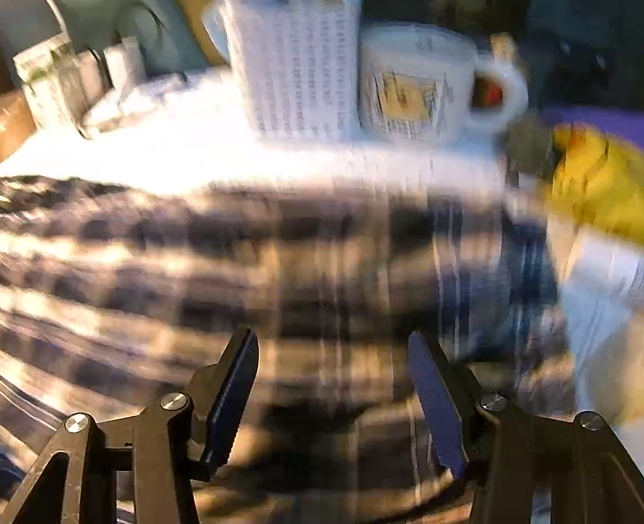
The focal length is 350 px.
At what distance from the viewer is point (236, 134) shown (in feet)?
0.935

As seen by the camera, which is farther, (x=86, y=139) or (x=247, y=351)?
(x=86, y=139)

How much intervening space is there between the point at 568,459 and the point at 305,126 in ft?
0.862

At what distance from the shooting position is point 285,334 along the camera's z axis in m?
0.138

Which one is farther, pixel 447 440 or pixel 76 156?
pixel 76 156

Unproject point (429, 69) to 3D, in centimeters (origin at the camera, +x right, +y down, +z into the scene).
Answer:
(7.5, -13.5, 21.0)

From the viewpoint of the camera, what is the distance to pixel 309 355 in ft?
0.435

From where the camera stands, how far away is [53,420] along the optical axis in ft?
0.364

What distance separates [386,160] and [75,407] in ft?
0.829

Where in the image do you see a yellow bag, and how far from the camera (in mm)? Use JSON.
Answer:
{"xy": [620, 190], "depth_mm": 146}

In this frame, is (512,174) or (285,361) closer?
(285,361)

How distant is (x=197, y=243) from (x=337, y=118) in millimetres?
152

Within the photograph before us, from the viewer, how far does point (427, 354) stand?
97mm

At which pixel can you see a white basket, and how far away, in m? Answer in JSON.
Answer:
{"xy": [298, 72], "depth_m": 0.222}

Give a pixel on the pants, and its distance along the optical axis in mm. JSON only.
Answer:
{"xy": [140, 269], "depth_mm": 158}

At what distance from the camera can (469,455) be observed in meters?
0.062

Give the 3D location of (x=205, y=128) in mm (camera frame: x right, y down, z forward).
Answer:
(-109, -123, 294)

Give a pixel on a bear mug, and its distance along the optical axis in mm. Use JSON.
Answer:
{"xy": [417, 83], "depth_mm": 219}

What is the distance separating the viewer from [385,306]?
14.0 centimetres

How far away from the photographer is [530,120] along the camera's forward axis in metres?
0.216

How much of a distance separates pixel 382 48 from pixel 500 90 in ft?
0.347
